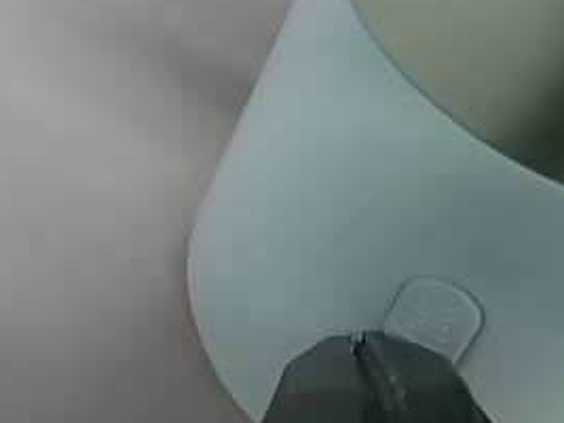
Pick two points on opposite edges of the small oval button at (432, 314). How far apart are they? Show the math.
Physical size: about 1.1 cm
Edges: (395, 297), (477, 335)
Size in pixels = sqrt((477 - 395)^2 + (335 - 297)^2) = 90 px
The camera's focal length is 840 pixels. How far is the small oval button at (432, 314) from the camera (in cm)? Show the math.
Distance from the camera = focal length * physical size / size in pixels = 840 * 1.1 / 90 = 10.3 cm
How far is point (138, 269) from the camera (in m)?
0.143
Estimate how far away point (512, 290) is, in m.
0.099
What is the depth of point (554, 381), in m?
0.109
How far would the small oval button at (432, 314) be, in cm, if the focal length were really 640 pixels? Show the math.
Distance from the camera = focal length * physical size / size in pixels = 640 * 1.1 / 90 = 7.8 cm
